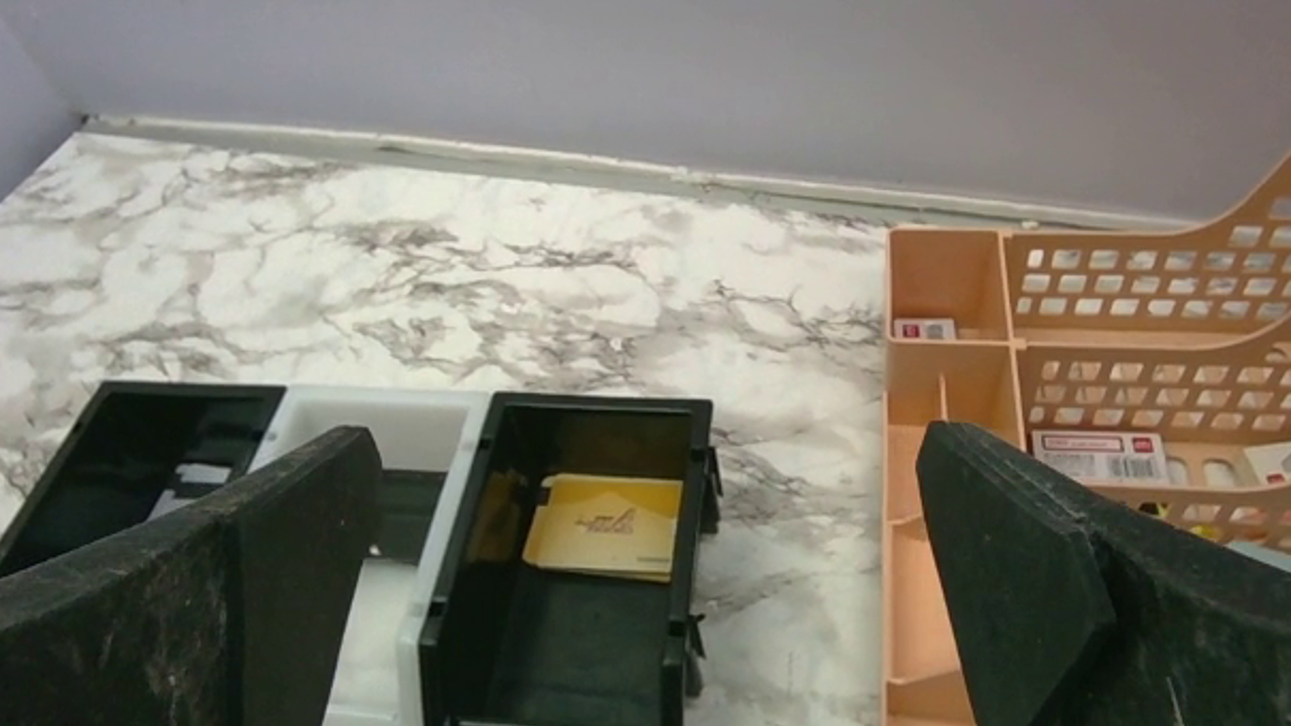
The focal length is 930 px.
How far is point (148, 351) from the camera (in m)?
0.657
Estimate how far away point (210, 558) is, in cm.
9.6
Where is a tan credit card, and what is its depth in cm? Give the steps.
Position in the image: (607, 517)
Edge pixels: (596, 572), (608, 477)
Size in pixels = √((608 - 596)² + (572 - 477)²) = 96 px
Physical size ≈ 5.4 cm
Distance from the camera = focal length · physical size / size in pixels = 930 · 5.4 / 96 = 52.3 cm
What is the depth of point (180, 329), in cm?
66.9
